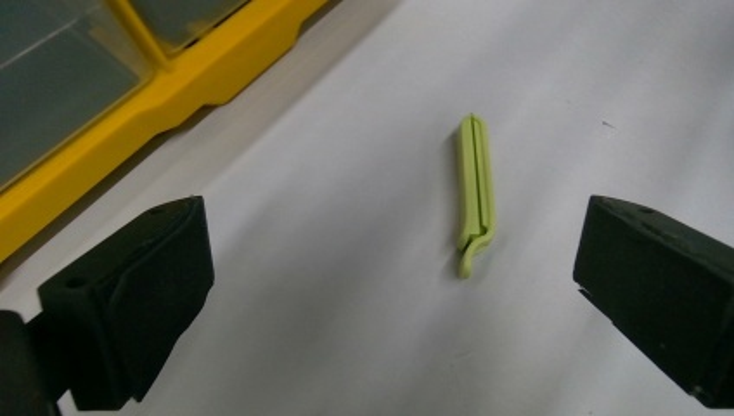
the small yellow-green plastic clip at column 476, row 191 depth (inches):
6
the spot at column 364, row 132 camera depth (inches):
7
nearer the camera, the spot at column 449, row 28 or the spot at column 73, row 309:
spot at column 73, row 309
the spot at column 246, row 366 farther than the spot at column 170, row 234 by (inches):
2
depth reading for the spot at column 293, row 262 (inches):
6
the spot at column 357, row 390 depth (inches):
5
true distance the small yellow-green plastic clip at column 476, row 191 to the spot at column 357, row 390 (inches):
3
